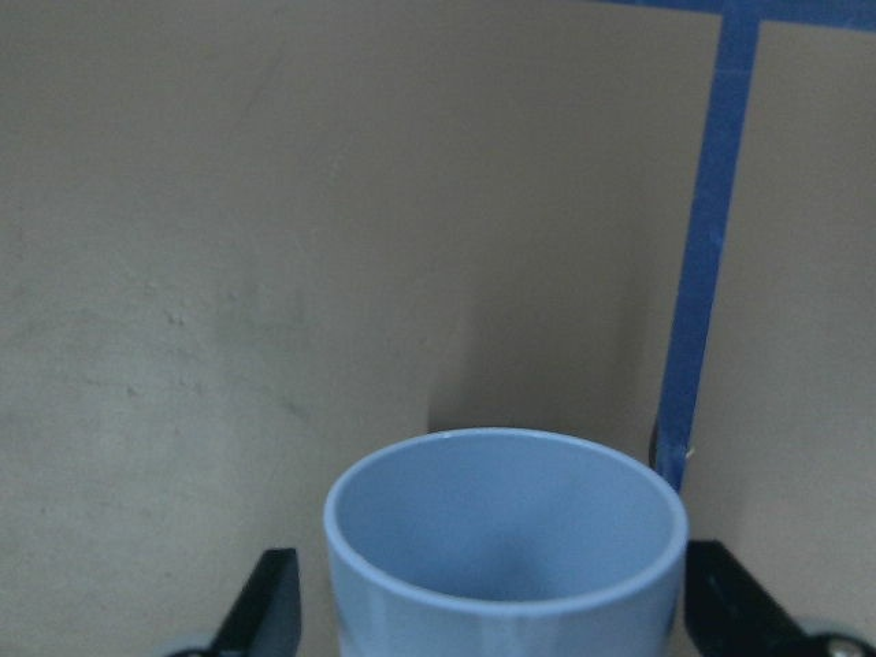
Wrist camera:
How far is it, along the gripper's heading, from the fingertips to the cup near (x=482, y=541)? 0.017 m or so.
